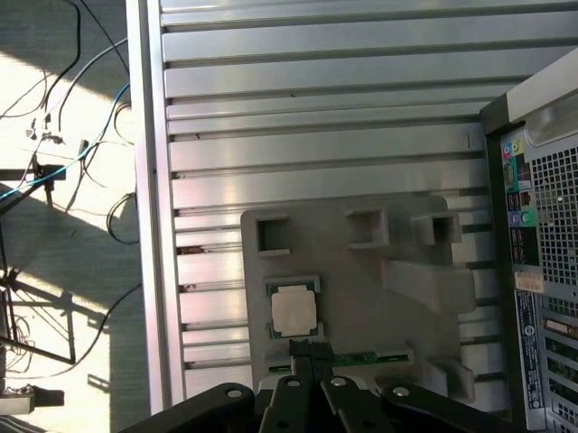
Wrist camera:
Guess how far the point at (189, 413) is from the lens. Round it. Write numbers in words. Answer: ten centimetres
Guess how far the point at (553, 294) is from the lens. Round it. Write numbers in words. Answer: thirty-one centimetres
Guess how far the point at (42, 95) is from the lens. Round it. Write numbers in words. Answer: one hundred twenty centimetres
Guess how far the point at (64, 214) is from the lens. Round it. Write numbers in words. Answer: one hundred nineteen centimetres
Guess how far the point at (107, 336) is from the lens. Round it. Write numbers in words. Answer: one hundred seventeen centimetres
